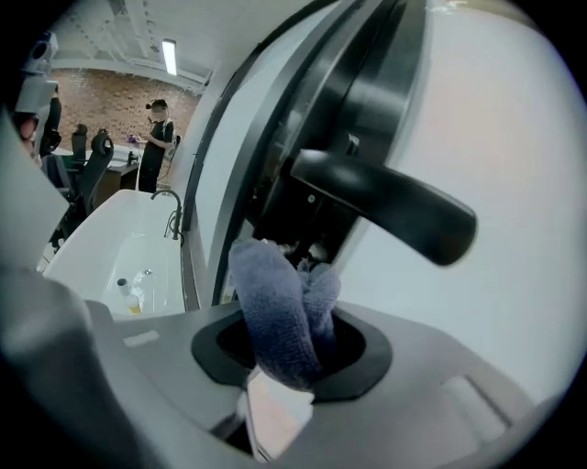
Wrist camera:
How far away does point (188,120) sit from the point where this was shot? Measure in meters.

Approx. 2.115 meters.

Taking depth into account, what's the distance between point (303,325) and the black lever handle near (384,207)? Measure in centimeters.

Approx. 7.0 centimeters.

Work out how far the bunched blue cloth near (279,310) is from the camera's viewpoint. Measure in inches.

Approx. 2.6 inches.

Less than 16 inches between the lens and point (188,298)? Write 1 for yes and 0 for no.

0

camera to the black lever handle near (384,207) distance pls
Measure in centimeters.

Approx. 5.0 centimeters.

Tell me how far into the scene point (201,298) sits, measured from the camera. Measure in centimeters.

Approx. 77.4 centimeters.

